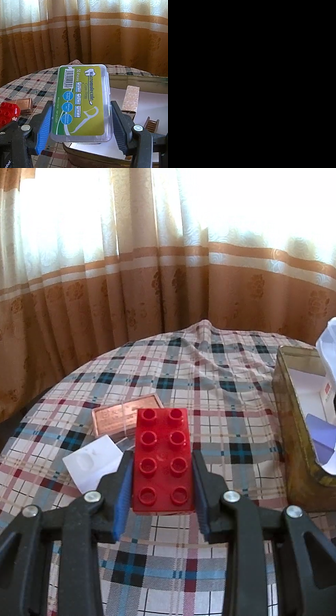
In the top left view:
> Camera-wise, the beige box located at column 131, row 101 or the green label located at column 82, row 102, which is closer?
green label
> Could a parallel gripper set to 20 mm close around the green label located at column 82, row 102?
No.
